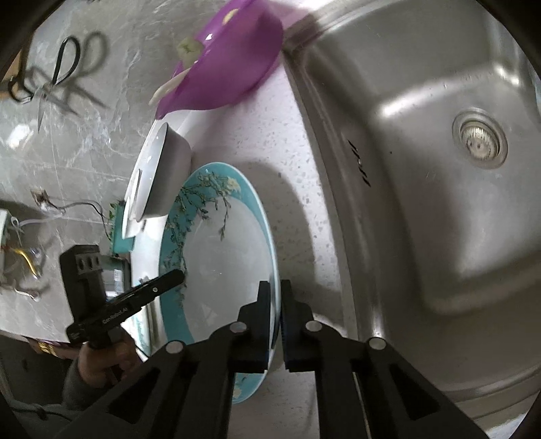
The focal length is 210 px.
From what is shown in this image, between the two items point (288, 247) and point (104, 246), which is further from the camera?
point (104, 246)

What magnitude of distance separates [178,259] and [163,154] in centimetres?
12.3

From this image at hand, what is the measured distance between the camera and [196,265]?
0.20 metres

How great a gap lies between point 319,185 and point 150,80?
37.5 centimetres

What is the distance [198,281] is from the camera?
0.20 meters

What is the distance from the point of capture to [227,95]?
0.563 feet

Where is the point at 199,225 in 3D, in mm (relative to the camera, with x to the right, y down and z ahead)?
(-73, -8, 204)

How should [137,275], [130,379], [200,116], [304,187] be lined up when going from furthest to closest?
[137,275] > [200,116] > [304,187] > [130,379]

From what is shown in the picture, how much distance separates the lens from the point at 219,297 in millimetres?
167

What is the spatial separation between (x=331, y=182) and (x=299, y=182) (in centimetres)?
2.1

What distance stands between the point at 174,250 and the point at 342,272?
18.5 cm

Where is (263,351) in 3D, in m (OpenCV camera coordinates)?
(-0.002, 0.043, 0.066)

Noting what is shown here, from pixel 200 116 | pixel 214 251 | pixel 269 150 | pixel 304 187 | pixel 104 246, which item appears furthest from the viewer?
pixel 104 246

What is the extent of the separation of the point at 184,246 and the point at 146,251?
30.6 cm

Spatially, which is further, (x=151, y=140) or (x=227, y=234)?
(x=151, y=140)

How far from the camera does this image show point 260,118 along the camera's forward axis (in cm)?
16.7

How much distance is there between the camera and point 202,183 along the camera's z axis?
7.11 inches

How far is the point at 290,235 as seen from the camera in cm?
12.8

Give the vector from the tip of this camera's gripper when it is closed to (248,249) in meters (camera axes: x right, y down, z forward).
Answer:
(-0.018, -0.024, 0.022)

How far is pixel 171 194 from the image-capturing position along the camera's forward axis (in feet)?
0.79

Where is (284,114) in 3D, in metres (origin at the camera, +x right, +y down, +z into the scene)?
(0.011, -0.094, 0.145)

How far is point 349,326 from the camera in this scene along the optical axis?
0.308 feet

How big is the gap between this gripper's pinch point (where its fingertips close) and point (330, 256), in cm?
4.5

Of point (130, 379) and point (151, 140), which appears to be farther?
point (151, 140)

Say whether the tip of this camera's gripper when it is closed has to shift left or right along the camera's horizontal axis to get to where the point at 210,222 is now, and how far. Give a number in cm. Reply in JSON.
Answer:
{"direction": "left", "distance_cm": 5.8}

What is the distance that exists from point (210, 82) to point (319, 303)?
18.9 centimetres

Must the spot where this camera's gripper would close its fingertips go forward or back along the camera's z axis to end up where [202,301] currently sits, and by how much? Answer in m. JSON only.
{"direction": "forward", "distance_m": 0.057}
